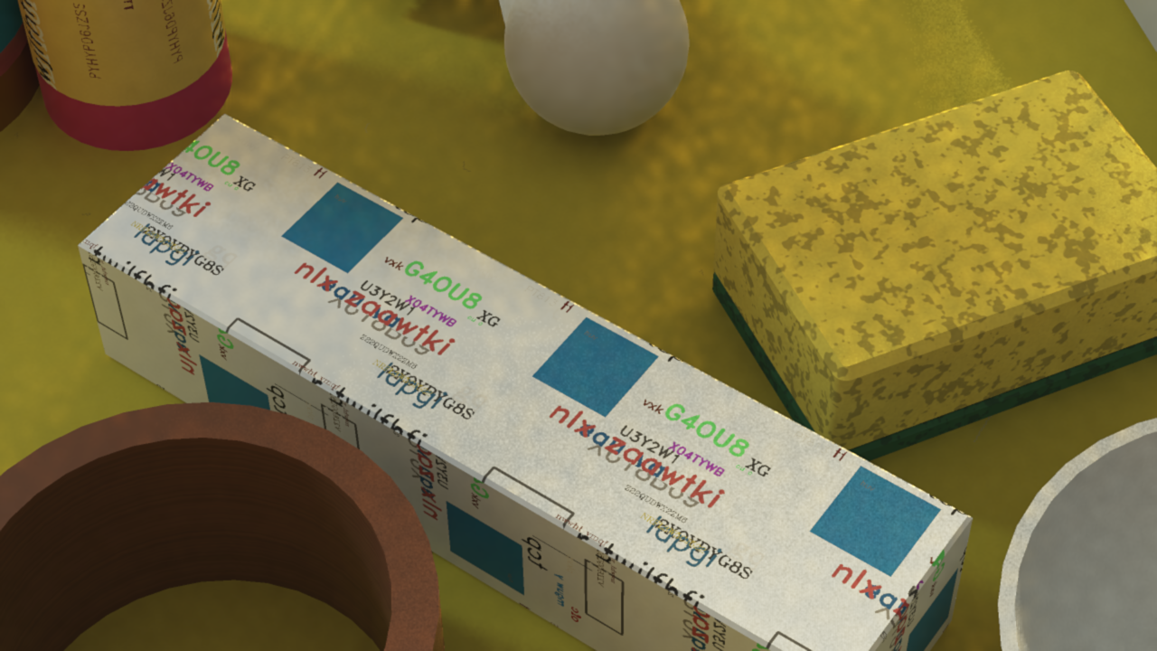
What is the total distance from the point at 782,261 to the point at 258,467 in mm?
117

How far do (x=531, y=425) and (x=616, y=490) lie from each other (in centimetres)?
2.2

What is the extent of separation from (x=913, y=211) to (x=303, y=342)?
130mm

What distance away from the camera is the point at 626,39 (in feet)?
1.750

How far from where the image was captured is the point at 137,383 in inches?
20.42

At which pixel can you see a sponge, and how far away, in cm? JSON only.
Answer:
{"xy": [945, 266], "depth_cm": 49.3}

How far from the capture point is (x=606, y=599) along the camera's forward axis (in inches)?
18.01

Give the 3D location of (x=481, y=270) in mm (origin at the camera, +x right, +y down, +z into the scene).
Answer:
(-20, -11, 489)

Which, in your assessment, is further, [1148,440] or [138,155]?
[138,155]

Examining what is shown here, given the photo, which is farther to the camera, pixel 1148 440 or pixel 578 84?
pixel 578 84

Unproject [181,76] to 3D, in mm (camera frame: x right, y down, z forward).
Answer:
(-91, -57, 551)

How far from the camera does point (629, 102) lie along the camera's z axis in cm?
54.1

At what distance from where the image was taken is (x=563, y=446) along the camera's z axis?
46.1 centimetres

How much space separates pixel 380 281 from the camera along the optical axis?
487 mm

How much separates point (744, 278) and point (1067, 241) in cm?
6.7

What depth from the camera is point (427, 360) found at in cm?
47.4

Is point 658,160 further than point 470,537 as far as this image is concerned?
Yes

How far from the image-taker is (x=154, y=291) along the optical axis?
488 mm
